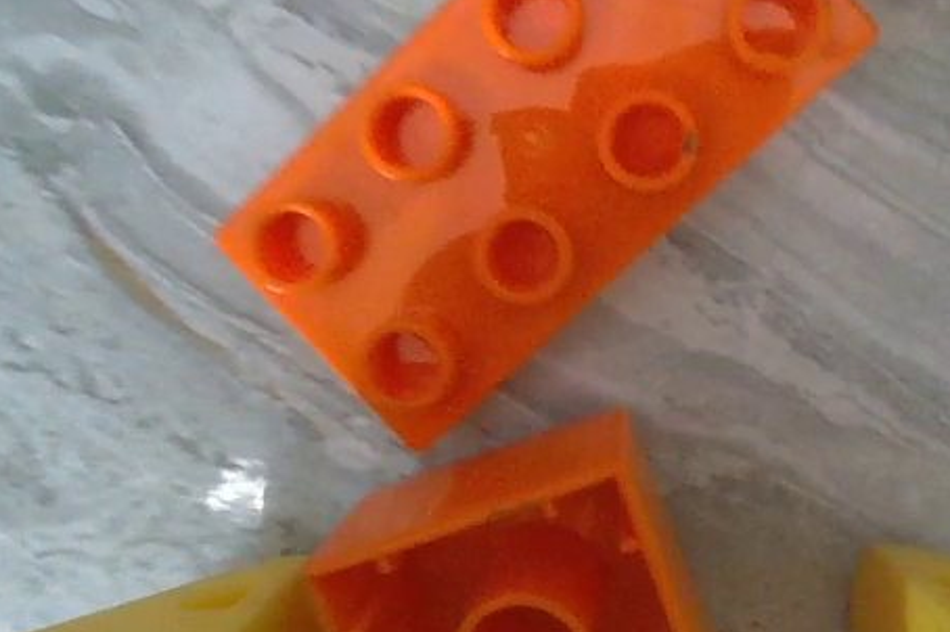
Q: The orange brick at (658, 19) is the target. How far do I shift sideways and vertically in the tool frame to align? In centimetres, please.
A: The alignment correction needed for the orange brick at (658, 19) in the gripper's own frame is 0.6cm right and 6.1cm up.
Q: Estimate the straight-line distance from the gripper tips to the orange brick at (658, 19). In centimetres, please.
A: Measured from the fingertips, the orange brick at (658, 19) is 6.3cm away.
